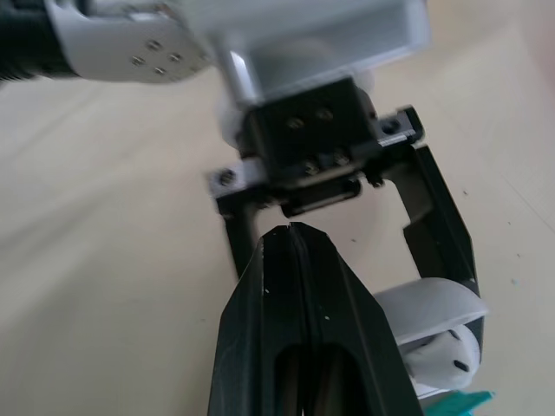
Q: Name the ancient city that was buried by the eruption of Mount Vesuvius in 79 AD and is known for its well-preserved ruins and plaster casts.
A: Pompeii
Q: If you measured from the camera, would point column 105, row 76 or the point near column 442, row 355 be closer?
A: the point near column 442, row 355
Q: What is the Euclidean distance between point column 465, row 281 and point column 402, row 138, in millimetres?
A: approx. 53 mm
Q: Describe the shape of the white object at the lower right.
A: It has smooth, rounded surfaces with a curved upper part.
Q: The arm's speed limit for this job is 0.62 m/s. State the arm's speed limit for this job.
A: The arm's speed limit is 0.62 m/s.
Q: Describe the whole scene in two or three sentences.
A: Dark, pointed gripper fingers rise from the bottom edge over a pale surface. Beyond them is a second robot gripper with a silver and white body and black jaws. A smooth white object sits by its right jaw, with a bit of teal below it.
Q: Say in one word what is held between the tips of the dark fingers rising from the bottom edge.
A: Nothing
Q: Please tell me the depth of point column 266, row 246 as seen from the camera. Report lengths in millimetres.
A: approx. 79 mm
